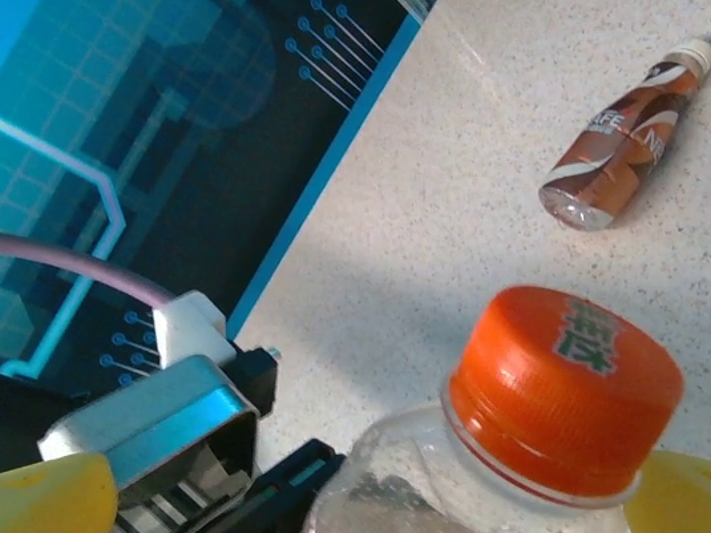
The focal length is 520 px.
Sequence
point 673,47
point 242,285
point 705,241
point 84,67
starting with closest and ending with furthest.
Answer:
point 705,241 → point 673,47 → point 84,67 → point 242,285

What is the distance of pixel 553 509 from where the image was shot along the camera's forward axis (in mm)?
75

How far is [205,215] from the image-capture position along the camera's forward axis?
0.773 meters

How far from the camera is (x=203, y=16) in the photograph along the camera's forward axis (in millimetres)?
707

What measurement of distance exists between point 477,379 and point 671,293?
0.335 metres

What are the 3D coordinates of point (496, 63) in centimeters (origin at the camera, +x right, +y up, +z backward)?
(16.4, 23.7, -61.1)

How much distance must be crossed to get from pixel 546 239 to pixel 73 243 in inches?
23.40

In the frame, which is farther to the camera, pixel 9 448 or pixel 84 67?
pixel 84 67

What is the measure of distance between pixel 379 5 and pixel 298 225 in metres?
0.371

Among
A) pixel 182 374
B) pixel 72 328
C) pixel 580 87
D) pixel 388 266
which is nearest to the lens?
pixel 182 374

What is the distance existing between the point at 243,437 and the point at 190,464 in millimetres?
16

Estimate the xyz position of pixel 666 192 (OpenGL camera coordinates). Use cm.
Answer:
(23.3, 5.6, -38.6)

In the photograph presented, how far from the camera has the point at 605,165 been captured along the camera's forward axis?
0.371m

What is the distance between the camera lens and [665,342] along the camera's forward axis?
0.339 meters

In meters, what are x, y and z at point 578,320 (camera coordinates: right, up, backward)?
(0.036, -0.009, -0.082)

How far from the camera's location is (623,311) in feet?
1.210

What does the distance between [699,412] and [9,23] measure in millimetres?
770

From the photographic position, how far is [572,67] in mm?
518

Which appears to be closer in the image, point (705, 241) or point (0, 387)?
point (0, 387)

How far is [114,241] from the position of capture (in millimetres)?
718

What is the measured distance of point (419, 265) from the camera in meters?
0.549

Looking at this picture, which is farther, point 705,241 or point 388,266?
point 388,266

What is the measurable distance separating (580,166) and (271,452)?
435 mm
